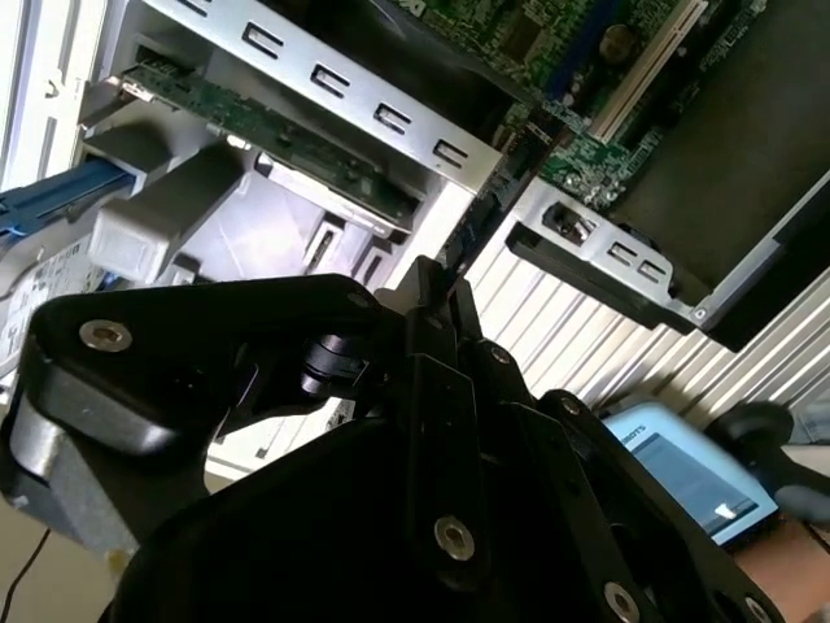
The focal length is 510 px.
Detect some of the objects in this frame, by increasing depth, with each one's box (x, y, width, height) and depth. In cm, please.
blue plastic latch: [0, 160, 135, 76]; 22.7 cm
green motherboard: [122, 57, 296, 174]; 27.5 cm
green motherboard: [394, 0, 371, 213]; 30.2 cm

